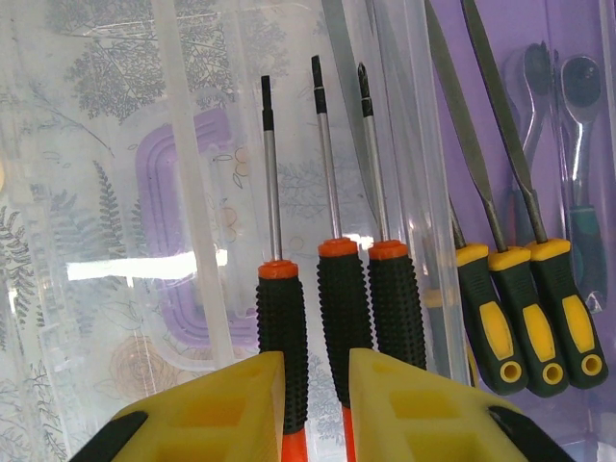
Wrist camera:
Q: In OpenGL-style texture coordinates with v = 0 at the bottom of the image, which has the smaller v, the purple handle at (x=173, y=221) or the ratchet wrench at (x=577, y=106)?
A: the purple handle
Q: If the photo were rotated 180 degrees, would the purple handle at (x=173, y=221) be to the right or left of the ratchet wrench at (x=577, y=106)?
A: right
Q: Which of the two gets the smaller horizontal pixel coordinate, the purple handle at (x=173, y=221) or the ratchet wrench at (x=577, y=106)?
A: the purple handle
